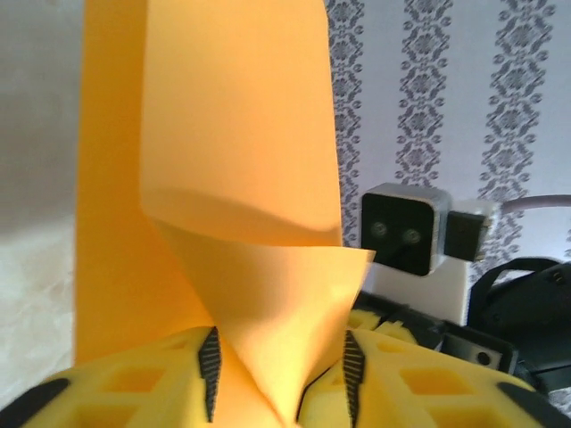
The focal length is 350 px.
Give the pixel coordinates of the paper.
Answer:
[242,134]

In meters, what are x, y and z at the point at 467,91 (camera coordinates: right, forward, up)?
(0.298, 0.551, 0.199)

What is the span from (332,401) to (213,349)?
0.202 feet

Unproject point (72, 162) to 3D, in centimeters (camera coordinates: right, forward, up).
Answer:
(-11.2, 18.8, 2.9)

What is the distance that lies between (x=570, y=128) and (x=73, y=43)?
642 mm

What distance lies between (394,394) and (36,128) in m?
0.189

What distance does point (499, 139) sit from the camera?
1.811 ft

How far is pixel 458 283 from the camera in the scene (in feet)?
0.581

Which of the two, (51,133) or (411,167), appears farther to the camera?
(411,167)

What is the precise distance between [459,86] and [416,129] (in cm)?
9.1

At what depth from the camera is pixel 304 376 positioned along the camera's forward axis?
123mm

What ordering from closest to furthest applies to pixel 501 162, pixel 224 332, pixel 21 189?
pixel 224 332 < pixel 21 189 < pixel 501 162

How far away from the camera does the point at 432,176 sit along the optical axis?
0.594 m

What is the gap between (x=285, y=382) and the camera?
116 millimetres

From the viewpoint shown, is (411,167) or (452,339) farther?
(411,167)

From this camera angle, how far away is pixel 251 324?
0.102 m

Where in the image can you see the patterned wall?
(526, 107)

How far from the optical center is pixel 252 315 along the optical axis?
0.102m

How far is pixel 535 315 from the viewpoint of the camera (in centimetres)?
20.8
